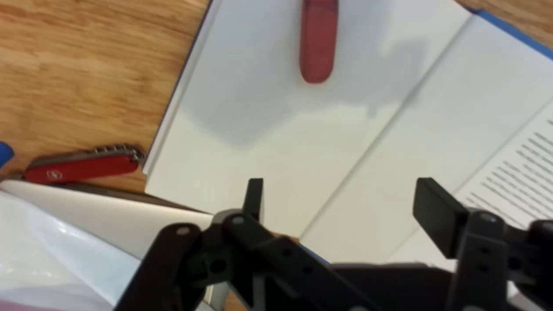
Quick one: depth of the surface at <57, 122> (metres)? 0.255 metres
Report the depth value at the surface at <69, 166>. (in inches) 10.2 inches
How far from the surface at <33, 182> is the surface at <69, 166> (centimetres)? 4.0 centimetres
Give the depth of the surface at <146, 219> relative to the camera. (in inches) 11.9 inches
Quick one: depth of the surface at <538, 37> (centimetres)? 25.1 centimetres
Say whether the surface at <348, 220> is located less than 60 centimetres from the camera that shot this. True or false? true
